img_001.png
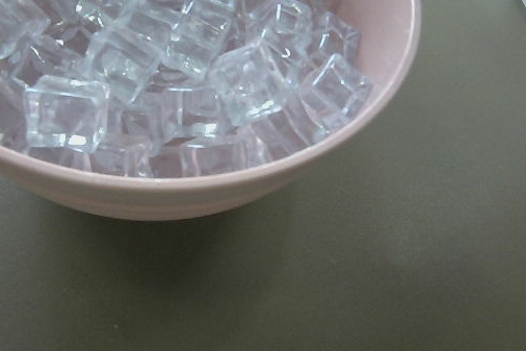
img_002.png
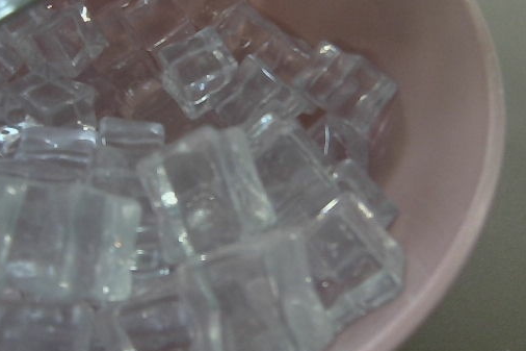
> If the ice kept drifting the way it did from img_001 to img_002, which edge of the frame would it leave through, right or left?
Right.
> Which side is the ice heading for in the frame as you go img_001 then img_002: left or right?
Right.
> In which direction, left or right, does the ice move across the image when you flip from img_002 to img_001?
Left.
